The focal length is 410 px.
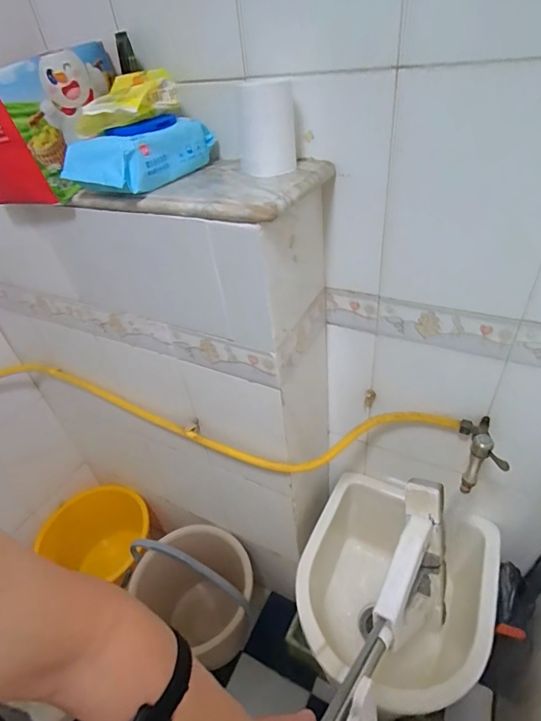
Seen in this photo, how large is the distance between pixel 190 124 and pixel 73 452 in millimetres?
1029

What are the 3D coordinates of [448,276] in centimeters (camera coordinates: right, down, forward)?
(25.0, -11.9, 57.2)

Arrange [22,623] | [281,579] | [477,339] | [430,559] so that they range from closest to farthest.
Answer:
[22,623], [477,339], [430,559], [281,579]

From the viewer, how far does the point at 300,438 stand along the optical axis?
806mm

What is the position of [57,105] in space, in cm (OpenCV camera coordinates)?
(-27.3, -32.6, 52.1)

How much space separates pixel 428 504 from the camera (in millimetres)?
680

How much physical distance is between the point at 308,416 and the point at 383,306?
0.868 feet

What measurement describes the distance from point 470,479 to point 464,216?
399mm

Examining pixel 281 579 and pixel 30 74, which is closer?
pixel 30 74

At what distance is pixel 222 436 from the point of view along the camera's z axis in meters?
0.819

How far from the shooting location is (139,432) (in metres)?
1.190

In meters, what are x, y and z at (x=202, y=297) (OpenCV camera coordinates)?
(-0.100, -0.092, 0.596)

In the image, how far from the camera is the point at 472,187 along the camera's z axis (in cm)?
50.5

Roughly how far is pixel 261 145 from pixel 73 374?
2.206ft

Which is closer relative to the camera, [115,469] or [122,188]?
[122,188]

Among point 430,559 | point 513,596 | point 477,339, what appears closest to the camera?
point 477,339

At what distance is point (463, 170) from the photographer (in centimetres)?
50.0

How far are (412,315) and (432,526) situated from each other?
0.355m

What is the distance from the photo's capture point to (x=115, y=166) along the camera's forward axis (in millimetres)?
482

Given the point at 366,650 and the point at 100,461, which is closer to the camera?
the point at 366,650

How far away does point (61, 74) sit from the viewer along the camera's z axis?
1.673 ft

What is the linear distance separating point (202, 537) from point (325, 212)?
879 millimetres

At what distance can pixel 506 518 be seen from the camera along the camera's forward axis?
824mm
